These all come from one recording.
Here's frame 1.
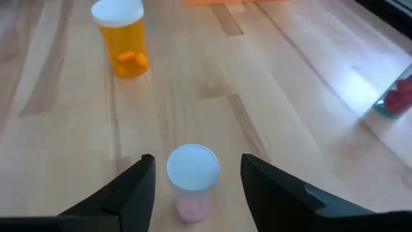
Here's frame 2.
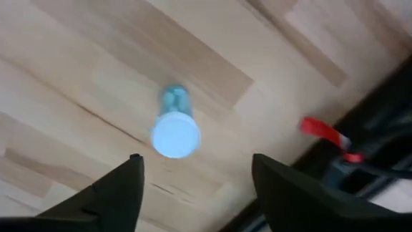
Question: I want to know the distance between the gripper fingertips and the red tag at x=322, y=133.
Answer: roughly 5.2 inches

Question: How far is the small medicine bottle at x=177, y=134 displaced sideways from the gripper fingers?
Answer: 0.5 inches left

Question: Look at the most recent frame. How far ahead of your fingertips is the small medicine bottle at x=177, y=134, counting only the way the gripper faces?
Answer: roughly 0.9 inches

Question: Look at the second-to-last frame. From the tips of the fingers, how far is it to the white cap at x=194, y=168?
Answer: roughly 0.2 inches

